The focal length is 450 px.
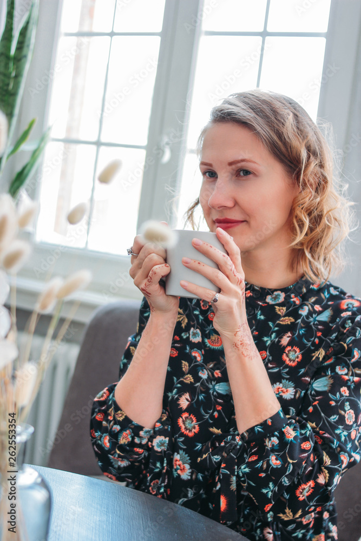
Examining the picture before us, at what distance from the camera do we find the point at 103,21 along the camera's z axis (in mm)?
1854

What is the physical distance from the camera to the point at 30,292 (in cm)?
178

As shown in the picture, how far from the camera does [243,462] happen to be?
0.80m

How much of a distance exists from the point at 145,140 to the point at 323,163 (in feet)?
3.03

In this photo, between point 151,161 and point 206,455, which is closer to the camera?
point 206,455

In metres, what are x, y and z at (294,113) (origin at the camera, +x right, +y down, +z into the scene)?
(0.25, -0.35, 1.00)

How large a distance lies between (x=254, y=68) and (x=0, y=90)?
131 centimetres

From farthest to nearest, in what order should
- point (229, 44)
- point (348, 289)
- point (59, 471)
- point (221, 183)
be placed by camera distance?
point (229, 44), point (348, 289), point (221, 183), point (59, 471)

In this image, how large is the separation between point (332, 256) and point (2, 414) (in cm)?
90

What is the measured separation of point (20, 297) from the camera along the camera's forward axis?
1.84 metres

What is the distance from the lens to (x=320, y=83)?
4.72 ft

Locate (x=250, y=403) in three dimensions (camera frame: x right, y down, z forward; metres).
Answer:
(0.12, 0.23, 0.79)

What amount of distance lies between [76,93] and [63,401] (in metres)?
1.27

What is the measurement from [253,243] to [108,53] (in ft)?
4.29

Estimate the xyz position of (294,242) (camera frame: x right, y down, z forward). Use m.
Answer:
(0.24, -0.06, 0.95)

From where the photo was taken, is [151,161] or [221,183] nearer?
[221,183]

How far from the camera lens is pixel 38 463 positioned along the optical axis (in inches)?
69.5

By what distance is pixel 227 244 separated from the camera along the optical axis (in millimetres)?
742

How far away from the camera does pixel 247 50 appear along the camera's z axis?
5.23 ft

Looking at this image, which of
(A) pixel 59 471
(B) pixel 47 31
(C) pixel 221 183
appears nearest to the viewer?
(A) pixel 59 471

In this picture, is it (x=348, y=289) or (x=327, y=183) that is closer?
(x=327, y=183)

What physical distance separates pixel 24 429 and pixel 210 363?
607mm

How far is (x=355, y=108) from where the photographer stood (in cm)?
135
